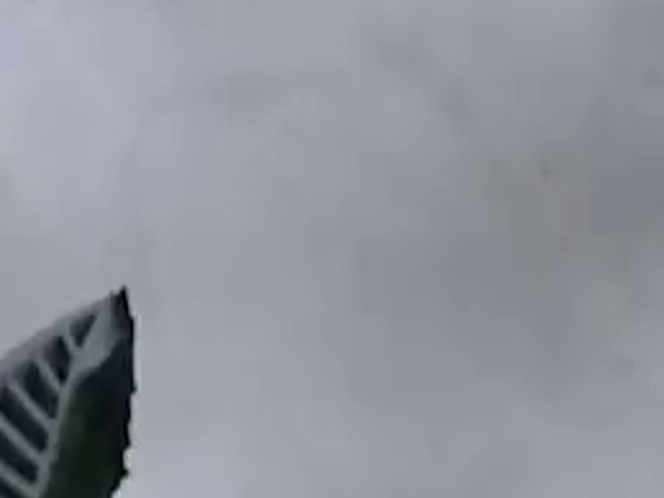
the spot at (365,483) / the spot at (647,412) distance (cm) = 4.5
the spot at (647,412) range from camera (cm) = 18.7
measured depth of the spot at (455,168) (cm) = 19.1
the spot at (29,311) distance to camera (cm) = 19.0
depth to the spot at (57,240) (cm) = 19.1
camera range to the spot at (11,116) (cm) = 19.3
